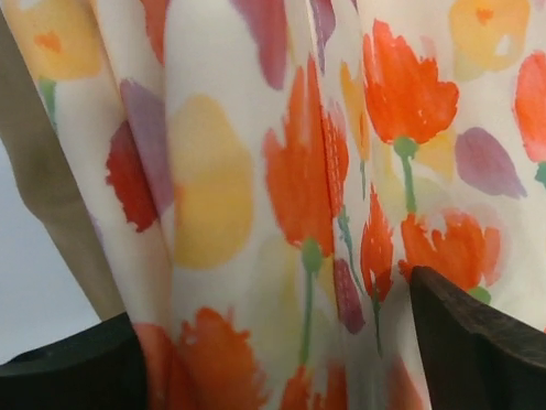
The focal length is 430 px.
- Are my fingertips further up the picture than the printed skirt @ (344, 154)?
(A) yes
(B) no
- B
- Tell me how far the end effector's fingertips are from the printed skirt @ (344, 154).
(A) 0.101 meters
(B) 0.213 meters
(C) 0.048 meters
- C
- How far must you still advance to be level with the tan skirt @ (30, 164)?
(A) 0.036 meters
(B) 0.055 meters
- B
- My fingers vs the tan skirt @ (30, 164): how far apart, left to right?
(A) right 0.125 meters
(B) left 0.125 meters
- B
